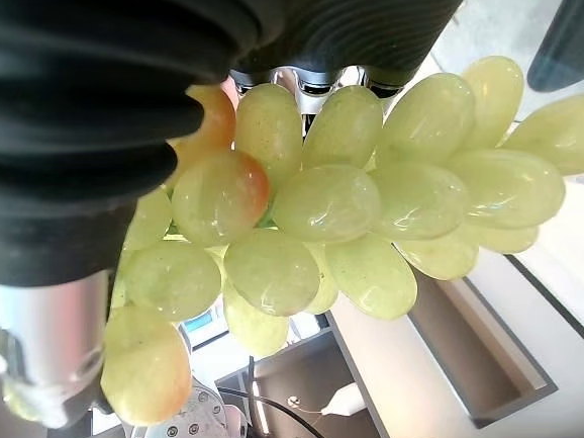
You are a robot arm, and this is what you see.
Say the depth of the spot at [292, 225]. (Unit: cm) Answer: 9.3 cm.
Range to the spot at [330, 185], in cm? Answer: 8.9 cm.
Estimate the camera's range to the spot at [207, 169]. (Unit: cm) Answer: 8.8 cm.
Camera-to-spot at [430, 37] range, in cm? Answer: 8.4 cm.
